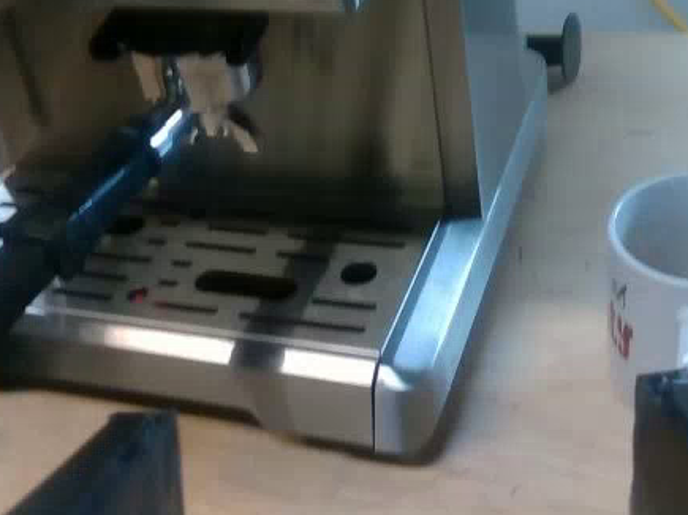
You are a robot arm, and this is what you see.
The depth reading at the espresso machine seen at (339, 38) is 47.8 centimeters.
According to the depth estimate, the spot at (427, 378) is 44.1 centimeters from the camera.
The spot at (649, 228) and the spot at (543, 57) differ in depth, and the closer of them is the spot at (649, 228).
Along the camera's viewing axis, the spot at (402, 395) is 43.6 centimeters out.
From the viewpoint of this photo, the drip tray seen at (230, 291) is 50.4 centimeters away.
